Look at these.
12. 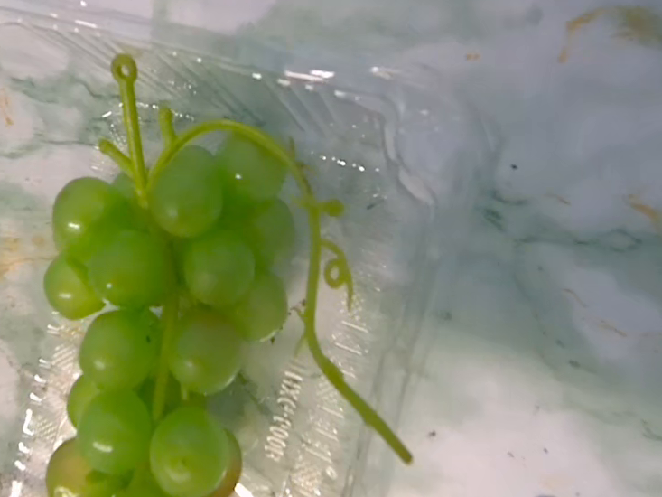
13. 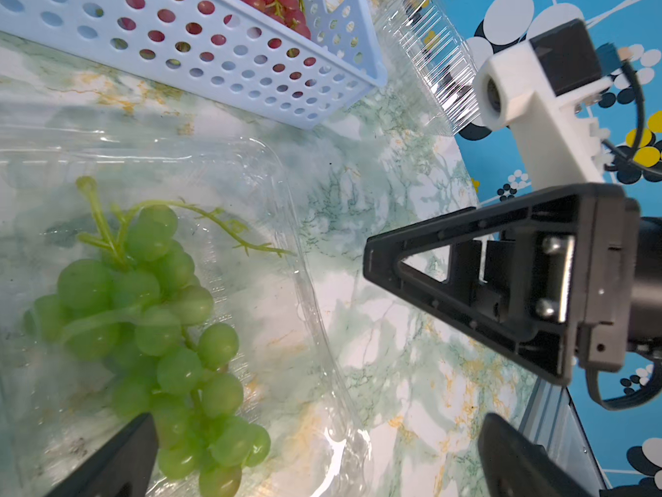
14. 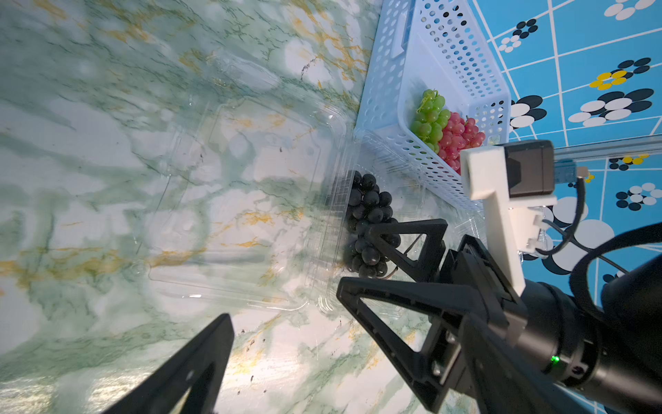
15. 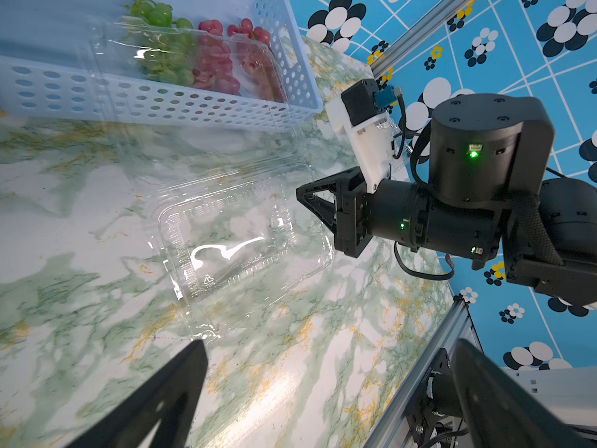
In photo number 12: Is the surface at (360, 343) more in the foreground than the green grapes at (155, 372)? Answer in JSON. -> {"estimate": false}
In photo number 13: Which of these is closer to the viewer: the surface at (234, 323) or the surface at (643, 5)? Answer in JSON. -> {"estimate": "surface at (234, 323)"}
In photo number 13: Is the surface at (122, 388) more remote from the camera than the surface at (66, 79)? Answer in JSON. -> {"estimate": false}
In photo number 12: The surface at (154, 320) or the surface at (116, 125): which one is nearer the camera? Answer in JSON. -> {"estimate": "surface at (154, 320)"}
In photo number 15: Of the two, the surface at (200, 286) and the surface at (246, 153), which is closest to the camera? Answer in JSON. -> {"estimate": "surface at (200, 286)"}
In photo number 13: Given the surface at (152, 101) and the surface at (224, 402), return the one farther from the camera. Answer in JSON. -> {"estimate": "surface at (152, 101)"}
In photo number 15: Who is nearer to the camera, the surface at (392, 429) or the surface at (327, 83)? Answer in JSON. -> {"estimate": "surface at (392, 429)"}
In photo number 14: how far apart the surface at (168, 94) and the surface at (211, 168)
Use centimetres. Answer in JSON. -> {"estimate_cm": 6.0}
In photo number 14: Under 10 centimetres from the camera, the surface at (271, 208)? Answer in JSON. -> {"estimate": false}
